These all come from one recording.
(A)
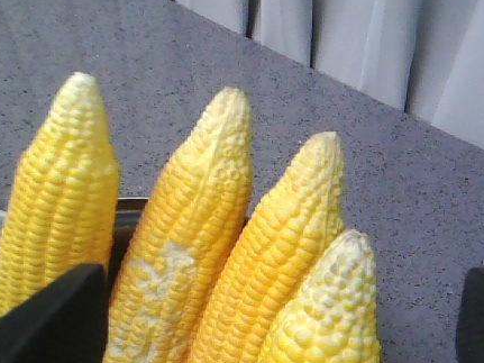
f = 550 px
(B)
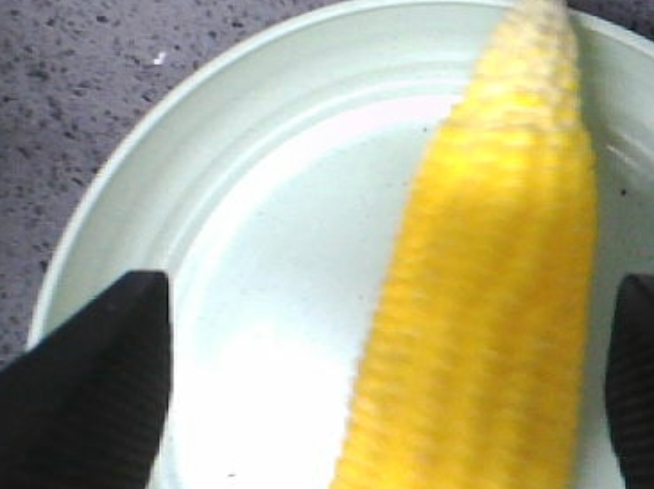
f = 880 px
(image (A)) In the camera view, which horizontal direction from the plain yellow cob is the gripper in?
right

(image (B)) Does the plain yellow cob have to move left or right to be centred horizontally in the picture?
left

